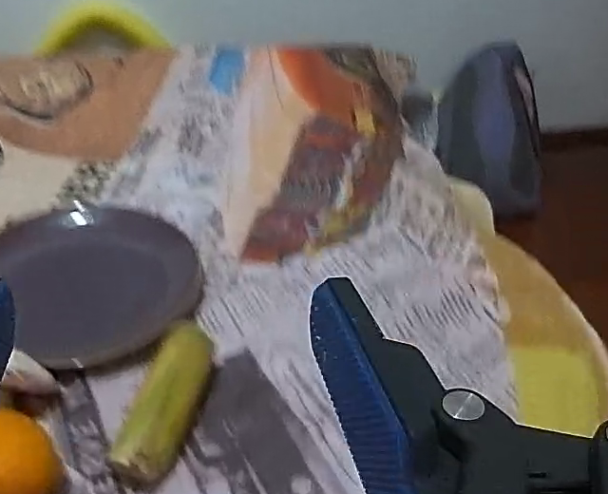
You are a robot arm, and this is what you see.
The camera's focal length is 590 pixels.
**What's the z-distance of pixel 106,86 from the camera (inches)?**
about 28.3 in

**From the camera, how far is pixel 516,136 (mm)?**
about 1472 mm

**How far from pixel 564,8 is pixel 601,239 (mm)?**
about 691 mm

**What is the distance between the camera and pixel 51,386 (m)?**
about 0.340 m

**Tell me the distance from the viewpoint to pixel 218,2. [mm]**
about 1414 mm

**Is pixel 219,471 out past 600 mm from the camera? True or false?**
false

